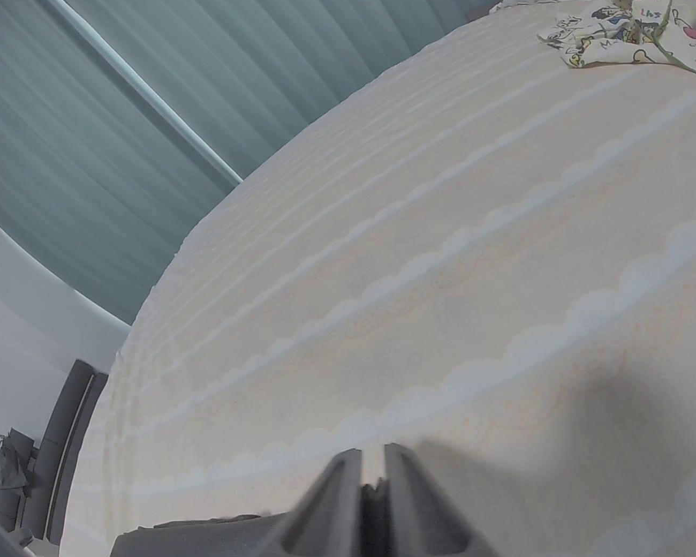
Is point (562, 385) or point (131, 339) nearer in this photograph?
point (562, 385)

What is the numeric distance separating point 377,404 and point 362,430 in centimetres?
1.4

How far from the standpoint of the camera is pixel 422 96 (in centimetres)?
40.0

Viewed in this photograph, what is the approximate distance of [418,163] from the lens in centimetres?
24.4

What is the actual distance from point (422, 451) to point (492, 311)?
6.7 centimetres

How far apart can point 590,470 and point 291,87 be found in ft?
4.95

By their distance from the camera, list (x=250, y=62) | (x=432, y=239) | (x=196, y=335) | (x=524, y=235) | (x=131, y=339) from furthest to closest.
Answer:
(x=250, y=62)
(x=131, y=339)
(x=196, y=335)
(x=432, y=239)
(x=524, y=235)

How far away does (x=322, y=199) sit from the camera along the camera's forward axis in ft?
1.09

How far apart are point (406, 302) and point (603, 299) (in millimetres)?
94

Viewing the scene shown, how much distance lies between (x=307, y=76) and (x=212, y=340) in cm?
133.0

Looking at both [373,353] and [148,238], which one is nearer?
[373,353]

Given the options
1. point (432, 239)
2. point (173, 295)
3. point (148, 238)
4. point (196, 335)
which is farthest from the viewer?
point (148, 238)

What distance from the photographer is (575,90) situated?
176 mm

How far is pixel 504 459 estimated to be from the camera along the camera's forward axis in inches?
2.89

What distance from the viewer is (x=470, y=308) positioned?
0.12m

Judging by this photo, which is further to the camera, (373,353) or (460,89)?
(460,89)

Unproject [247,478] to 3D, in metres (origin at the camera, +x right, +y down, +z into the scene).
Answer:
(-0.061, 0.115, 0.133)

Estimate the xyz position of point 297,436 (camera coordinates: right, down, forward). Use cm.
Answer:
(-2.8, 8.4, 13.3)

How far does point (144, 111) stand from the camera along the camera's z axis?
43.48 inches

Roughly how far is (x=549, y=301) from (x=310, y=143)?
706 millimetres

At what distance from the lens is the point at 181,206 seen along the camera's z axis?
1446mm

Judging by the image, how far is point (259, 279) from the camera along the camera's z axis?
0.29 meters

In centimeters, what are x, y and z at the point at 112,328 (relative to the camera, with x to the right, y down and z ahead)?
(-183.5, 34.2, 176.2)
